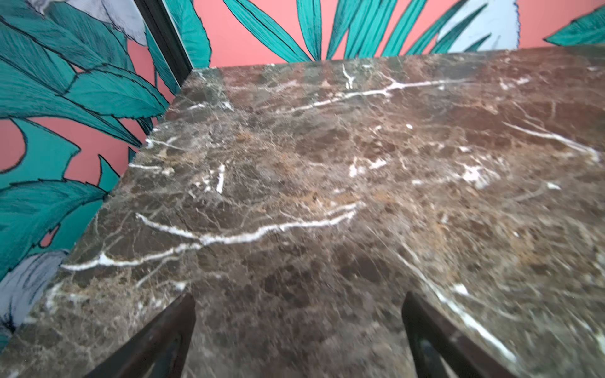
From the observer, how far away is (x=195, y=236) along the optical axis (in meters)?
0.206

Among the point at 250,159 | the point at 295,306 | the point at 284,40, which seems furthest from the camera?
the point at 284,40

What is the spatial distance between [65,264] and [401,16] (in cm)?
53.9

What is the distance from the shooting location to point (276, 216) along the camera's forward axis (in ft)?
0.689

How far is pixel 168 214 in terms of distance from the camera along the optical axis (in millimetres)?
224

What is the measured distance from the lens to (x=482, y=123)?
25.2 cm

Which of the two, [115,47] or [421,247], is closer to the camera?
[421,247]

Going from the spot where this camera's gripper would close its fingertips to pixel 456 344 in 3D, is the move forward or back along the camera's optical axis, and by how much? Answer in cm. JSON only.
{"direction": "back", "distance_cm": 3.0}

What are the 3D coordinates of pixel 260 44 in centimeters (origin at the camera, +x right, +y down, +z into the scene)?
(-6.7, -24.3, 39.9)

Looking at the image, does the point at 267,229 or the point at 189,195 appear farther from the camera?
the point at 189,195

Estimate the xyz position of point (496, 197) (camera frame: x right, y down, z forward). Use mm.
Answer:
(187, 13, 197)

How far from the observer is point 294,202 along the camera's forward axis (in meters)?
0.217

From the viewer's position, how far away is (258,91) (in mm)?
341

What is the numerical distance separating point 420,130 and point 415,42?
22.0cm

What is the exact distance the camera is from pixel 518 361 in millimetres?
133

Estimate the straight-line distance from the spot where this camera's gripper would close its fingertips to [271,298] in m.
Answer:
0.084

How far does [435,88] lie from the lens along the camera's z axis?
0.299m

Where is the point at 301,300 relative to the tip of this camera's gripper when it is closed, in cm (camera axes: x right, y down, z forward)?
(0.5, 3.5, 7.1)

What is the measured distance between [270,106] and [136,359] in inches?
11.67

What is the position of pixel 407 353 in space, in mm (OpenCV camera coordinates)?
(74, 106, 141)

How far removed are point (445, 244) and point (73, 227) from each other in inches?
15.84

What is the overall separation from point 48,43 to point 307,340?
38.5 cm

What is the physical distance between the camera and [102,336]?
6.48 inches

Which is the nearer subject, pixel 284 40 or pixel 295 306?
pixel 295 306

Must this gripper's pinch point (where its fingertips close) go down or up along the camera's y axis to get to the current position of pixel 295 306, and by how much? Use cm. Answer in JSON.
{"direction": "down", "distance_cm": 3.9}

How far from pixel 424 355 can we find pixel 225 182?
0.708 feet

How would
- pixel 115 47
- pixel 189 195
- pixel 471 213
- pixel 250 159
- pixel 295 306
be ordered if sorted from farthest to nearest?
pixel 115 47 > pixel 250 159 > pixel 189 195 > pixel 471 213 > pixel 295 306
